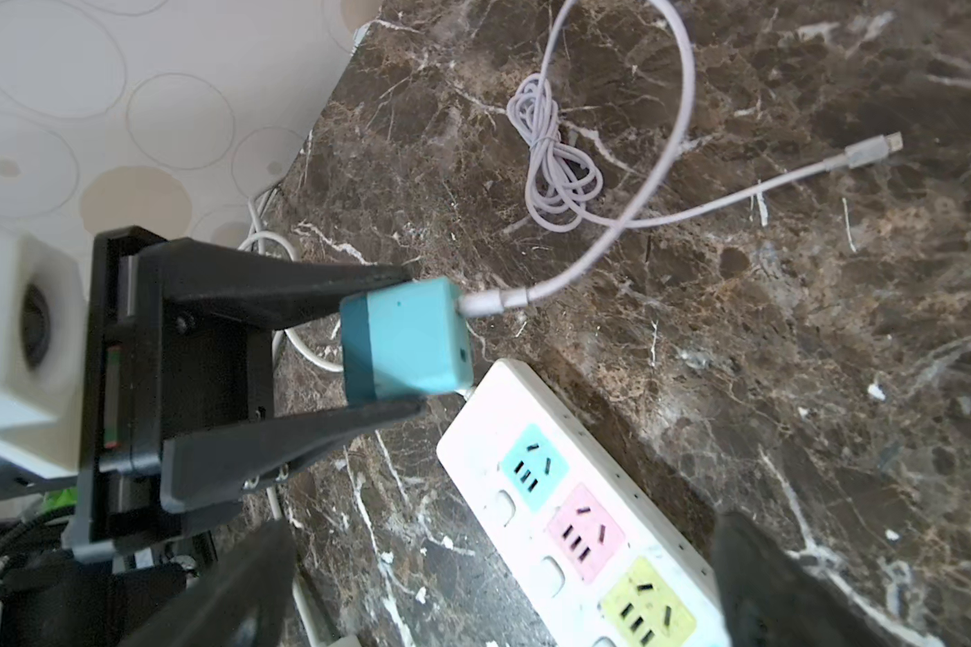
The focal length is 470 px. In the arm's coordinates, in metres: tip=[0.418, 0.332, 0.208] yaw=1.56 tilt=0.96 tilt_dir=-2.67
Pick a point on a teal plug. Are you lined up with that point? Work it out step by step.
Teal plug: pixel (404, 326)
Where the gripper would land if it went straight down: (699, 484)
Gap right in the picture ≈ -0.063 m
Gap up in the picture ≈ 0.056 m
Picture right, in the arm's axes = (cos(yaw), sin(yaw)) = (cos(1.56), sin(1.56)) = (0.011, 1.000)
Picture up, in the arm's axes = (-sin(yaw), cos(yaw)) = (-1.000, 0.011)
Move = gap right · picture right + gap up · picture up = -0.063 · (0.011, 1.000) + 0.056 · (-1.000, 0.011) = (-0.057, -0.062) m
Target = tip + move = (0.418, 0.332) + (-0.057, -0.062) = (0.361, 0.270) m
Distance to move = √((-0.057)² + (-0.062)²) = 0.084 m
Lined up (within 0.02 m)? 0.084 ≥ 0.02, so no
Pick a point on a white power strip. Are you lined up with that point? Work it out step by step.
White power strip: pixel (616, 582)
Where the gripper would land if it went straight down: (699, 484)
Gap right in the picture ≈ -0.039 m
Gap up in the picture ≈ -0.041 m
Picture right, in the arm's axes = (cos(yaw), sin(yaw)) = (cos(1.56), sin(1.56)) = (0.011, 1.000)
Picture up, in the arm's axes = (-sin(yaw), cos(yaw)) = (-1.000, 0.011)
Move = gap right · picture right + gap up · picture up = -0.039 · (0.011, 1.000) + (-0.041) · (-1.000, 0.011) = (0.041, -0.039) m
Target = tip + move = (0.418, 0.332) + (0.041, -0.039) = (0.459, 0.293) m
Distance to move = √(0.041² + (-0.039)²) = 0.057 m
Lined up (within 0.02 m)? 0.057 ≥ 0.02, so no
